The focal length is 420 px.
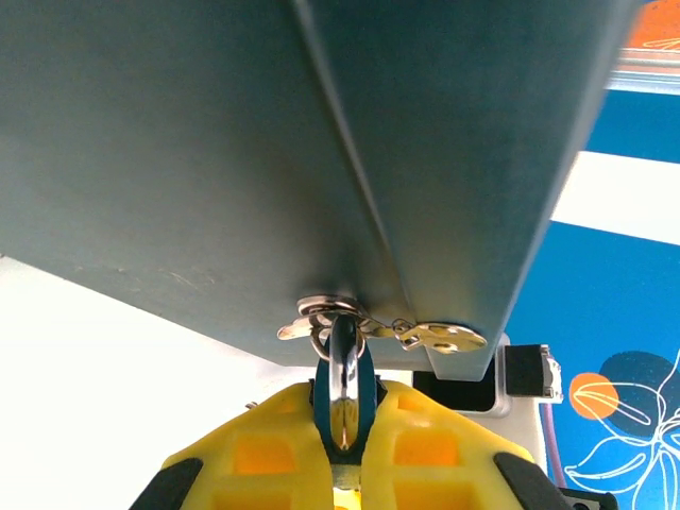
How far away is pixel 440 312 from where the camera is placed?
3.20 inches

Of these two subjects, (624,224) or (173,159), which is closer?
(173,159)

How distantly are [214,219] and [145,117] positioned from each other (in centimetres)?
1.9

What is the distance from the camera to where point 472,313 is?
80 millimetres

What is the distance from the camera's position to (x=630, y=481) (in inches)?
21.48

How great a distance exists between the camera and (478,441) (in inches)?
2.61

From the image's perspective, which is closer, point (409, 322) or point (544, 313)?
point (409, 322)

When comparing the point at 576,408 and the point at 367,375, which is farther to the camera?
the point at 576,408

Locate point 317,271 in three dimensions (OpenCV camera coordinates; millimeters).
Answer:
(-4, 3, 71)

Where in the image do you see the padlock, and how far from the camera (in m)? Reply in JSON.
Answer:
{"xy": [343, 375], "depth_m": 0.069}

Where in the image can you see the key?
(441, 338)

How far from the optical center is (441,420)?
7.3 cm

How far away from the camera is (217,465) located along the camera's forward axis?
0.199 feet

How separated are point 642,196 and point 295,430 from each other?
677 millimetres

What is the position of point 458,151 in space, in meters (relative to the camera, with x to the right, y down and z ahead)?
(0.011, -0.010, 0.041)

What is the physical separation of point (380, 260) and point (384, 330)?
0.101 feet

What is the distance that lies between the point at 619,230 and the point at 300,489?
2.182 ft

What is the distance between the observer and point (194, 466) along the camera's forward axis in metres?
0.060

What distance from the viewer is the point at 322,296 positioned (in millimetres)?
82
